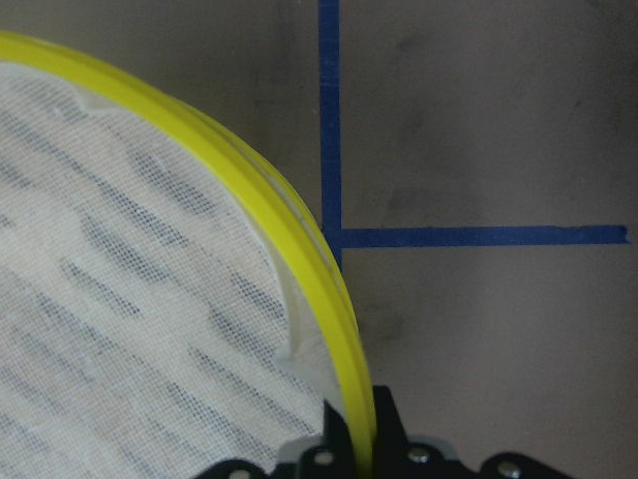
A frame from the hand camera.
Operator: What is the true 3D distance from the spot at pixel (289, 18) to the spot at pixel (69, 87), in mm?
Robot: Somewhere around 129 mm.
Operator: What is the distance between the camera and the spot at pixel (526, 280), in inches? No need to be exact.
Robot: Roughly 10 in.
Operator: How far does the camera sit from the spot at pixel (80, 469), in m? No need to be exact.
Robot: It's roughly 0.16 m from the lens.
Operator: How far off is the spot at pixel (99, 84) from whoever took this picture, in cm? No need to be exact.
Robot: The spot at pixel (99, 84) sits about 11 cm away.
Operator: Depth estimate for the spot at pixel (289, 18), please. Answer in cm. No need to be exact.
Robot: It's 23 cm away.
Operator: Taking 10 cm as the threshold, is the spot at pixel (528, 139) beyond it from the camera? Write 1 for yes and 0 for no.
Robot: 1
